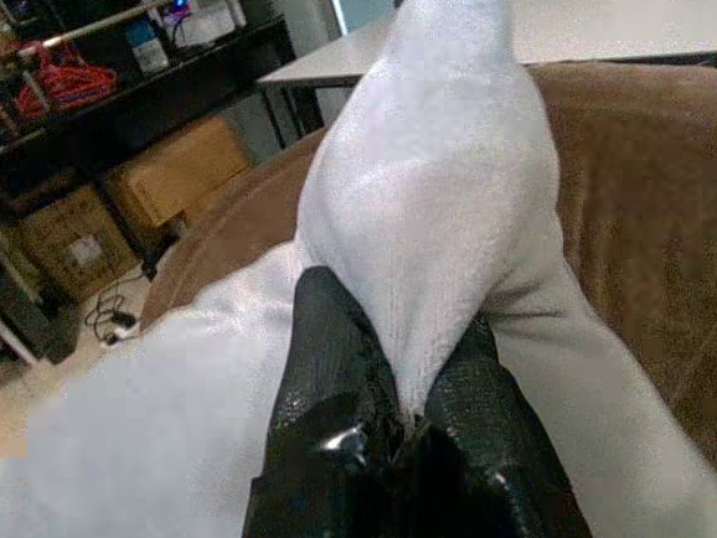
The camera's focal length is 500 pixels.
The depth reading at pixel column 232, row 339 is 12 centimetres.
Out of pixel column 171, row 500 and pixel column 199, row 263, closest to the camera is pixel column 171, row 500.
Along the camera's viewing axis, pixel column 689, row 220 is 39 centimetres out.
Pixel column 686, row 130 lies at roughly 40 centimetres from the camera.
